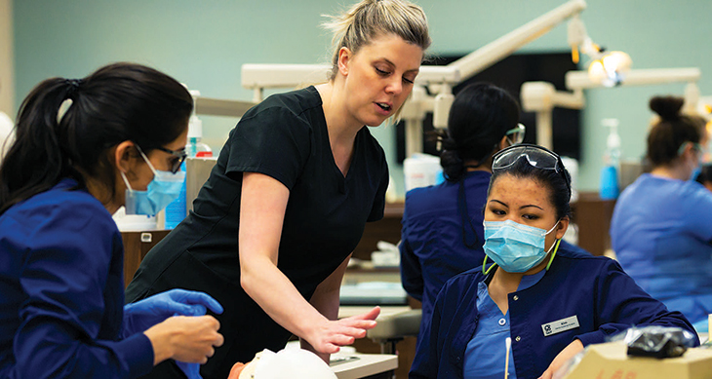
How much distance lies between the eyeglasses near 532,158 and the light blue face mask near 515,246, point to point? About 19.7 cm.
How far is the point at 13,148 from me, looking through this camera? About 194.4 cm.
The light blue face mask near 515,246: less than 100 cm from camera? No.
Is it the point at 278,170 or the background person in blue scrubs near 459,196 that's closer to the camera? The point at 278,170, by the look of it.
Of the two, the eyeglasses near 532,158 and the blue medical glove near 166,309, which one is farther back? My answer is the eyeglasses.
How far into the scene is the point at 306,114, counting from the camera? It's 235.6 cm away.
